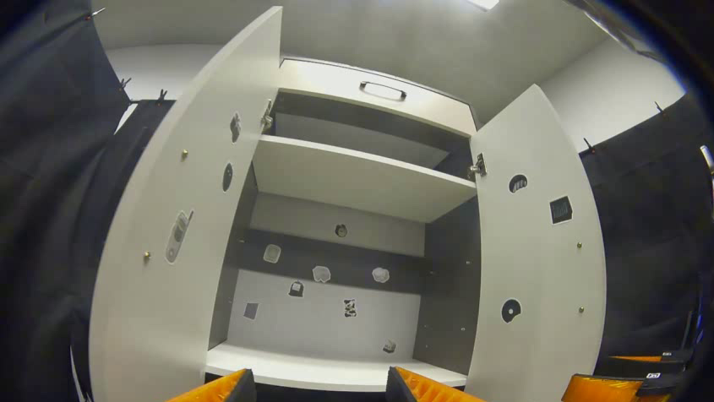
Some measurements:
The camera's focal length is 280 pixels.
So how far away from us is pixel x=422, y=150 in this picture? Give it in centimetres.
About 73.5 centimetres.
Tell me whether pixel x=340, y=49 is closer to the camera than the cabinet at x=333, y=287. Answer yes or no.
No.
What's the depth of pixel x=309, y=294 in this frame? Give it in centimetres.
About 63.3 centimetres.
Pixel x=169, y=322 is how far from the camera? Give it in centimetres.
About 18.1 centimetres.
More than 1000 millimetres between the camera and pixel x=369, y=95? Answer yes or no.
No.
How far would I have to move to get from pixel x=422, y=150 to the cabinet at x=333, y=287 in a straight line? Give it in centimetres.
About 48.7 centimetres.
